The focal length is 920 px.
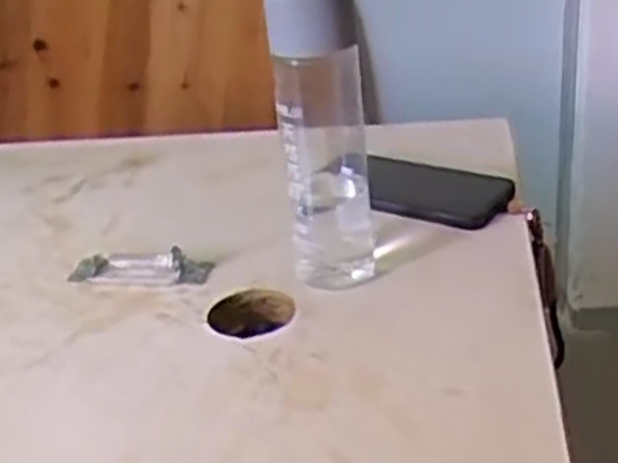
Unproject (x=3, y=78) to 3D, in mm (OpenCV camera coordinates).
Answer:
(-493, -248, 1506)

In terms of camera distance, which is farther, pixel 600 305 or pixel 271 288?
pixel 600 305

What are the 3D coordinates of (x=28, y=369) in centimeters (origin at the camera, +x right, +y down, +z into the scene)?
(-17.7, 8.7, 58.1)

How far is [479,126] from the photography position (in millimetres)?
804

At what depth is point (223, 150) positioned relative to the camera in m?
0.854

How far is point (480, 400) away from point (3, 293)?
362 mm

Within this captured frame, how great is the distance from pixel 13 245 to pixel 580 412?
1.272 metres

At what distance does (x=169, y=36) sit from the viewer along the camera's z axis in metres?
1.506

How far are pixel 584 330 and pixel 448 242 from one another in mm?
1126

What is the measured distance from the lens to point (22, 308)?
64.4 cm

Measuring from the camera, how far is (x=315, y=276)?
632 millimetres

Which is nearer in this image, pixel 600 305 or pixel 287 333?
pixel 287 333

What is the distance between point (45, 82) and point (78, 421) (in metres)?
1.115

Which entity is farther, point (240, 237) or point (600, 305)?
point (600, 305)

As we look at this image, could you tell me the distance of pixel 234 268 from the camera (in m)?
0.661

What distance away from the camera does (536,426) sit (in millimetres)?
469

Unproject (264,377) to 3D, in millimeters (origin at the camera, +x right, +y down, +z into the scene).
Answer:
(-27, 88, 551)

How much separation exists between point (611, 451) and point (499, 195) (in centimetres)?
112.6

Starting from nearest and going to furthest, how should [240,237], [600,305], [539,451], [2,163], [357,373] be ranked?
[539,451], [357,373], [240,237], [2,163], [600,305]

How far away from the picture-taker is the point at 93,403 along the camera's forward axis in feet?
1.786

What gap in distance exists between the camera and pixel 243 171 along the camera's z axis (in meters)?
0.808

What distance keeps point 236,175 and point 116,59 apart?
2.631ft

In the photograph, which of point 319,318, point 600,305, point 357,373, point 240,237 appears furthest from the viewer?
point 600,305
